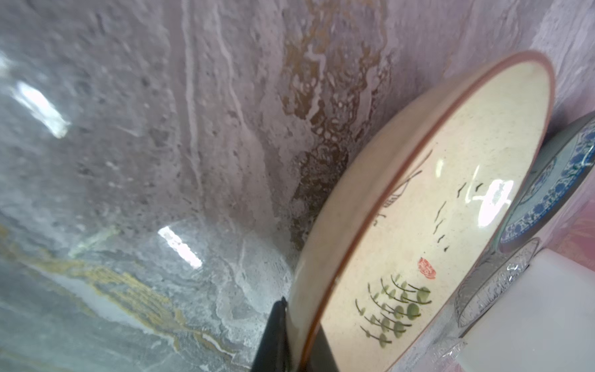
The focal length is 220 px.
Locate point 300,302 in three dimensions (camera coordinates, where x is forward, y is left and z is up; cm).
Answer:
(6.9, -0.1, -3.3)

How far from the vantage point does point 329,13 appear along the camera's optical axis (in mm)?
75

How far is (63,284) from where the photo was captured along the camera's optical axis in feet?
0.250

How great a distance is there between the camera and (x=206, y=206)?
0.087m

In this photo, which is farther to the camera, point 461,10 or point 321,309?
point 461,10

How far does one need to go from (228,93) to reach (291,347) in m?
0.077

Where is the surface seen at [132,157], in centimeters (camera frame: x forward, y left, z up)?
(6.8, 5.1, 0.8)

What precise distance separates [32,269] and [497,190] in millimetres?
226

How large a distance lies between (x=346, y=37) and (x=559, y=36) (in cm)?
16.0

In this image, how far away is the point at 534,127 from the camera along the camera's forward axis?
0.113 metres

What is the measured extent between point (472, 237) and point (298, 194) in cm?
14.4

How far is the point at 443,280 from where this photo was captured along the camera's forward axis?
171 mm

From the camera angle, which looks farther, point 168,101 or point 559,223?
point 559,223

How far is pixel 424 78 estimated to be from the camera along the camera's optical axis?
0.351 feet

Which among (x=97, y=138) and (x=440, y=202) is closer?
(x=97, y=138)

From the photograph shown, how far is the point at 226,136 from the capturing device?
0.257ft

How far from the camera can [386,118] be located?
10.7cm

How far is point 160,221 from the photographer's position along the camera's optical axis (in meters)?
0.081

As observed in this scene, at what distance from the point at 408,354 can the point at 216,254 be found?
0.384 metres

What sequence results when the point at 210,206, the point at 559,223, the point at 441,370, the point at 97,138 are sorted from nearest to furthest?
the point at 97,138, the point at 210,206, the point at 559,223, the point at 441,370

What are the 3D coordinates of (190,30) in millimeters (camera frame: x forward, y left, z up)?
(61, 30, 40)

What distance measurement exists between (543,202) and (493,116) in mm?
258

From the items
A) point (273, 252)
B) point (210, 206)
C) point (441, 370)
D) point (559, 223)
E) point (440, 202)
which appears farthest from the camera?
point (441, 370)
